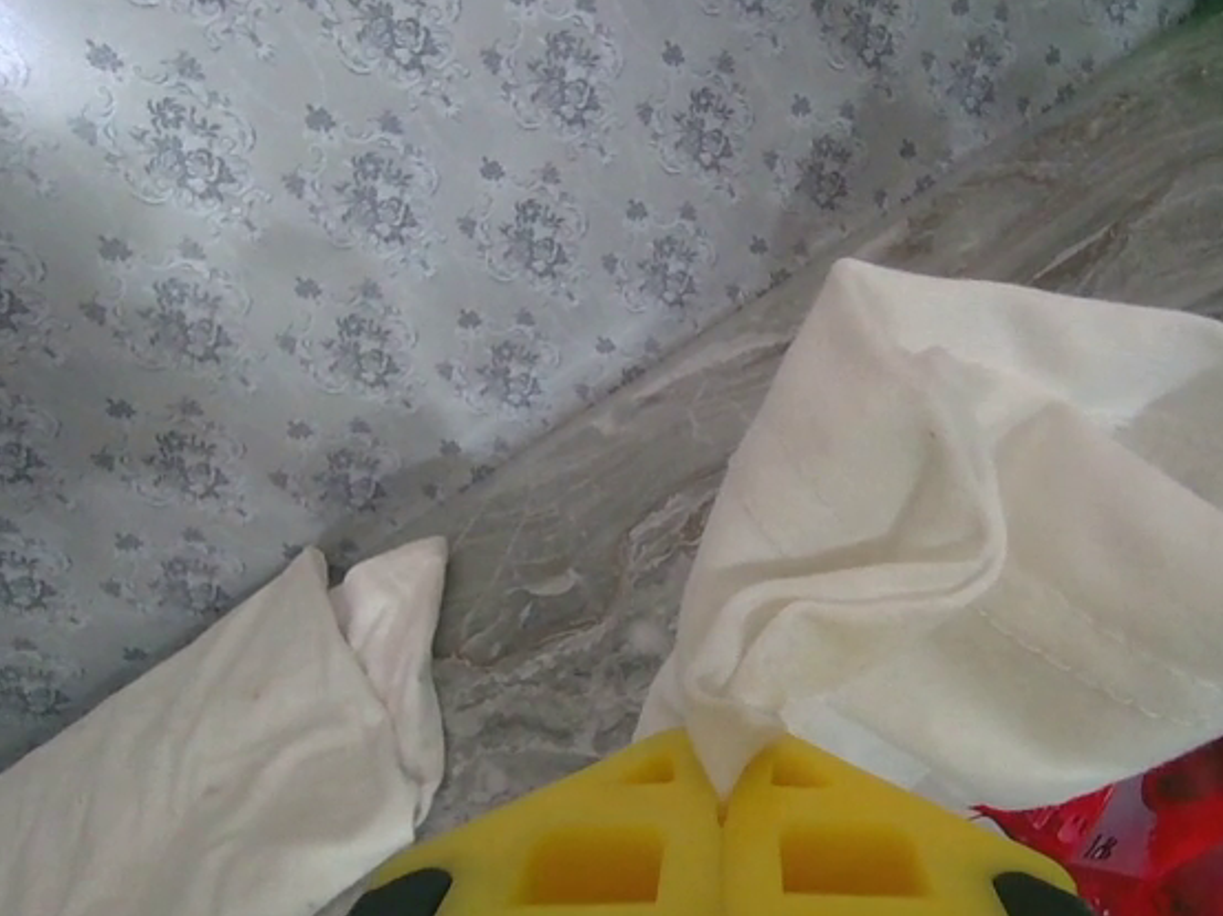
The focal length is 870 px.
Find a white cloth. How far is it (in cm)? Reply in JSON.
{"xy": [1034, 539], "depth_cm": 8.5}
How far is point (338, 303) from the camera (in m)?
0.465
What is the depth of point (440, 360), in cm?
50.6
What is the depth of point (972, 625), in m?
0.089
